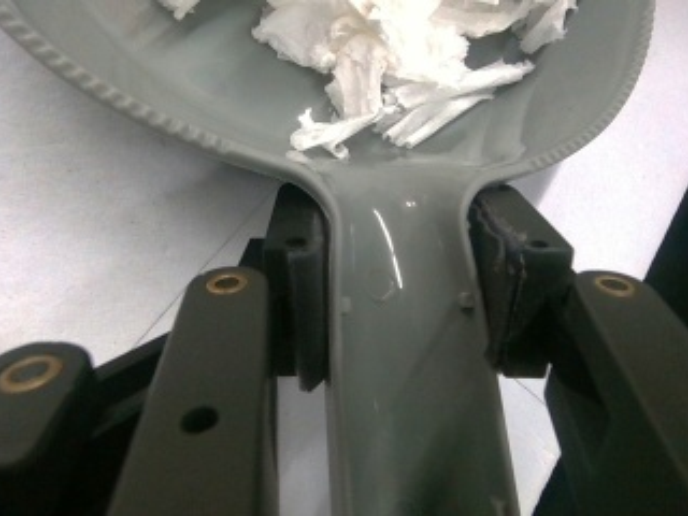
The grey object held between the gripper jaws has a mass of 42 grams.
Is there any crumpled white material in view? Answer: Yes, there is crumpled white material in view.
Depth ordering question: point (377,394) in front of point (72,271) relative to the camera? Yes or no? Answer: Yes
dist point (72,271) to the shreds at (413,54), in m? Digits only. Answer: 0.096
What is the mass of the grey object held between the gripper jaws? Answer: Its mass is 42 grams.
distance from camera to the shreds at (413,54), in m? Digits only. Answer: 0.119
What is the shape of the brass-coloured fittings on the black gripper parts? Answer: Circular rings
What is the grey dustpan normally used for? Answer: It is normally used for collecting swept-up dirt and debris.
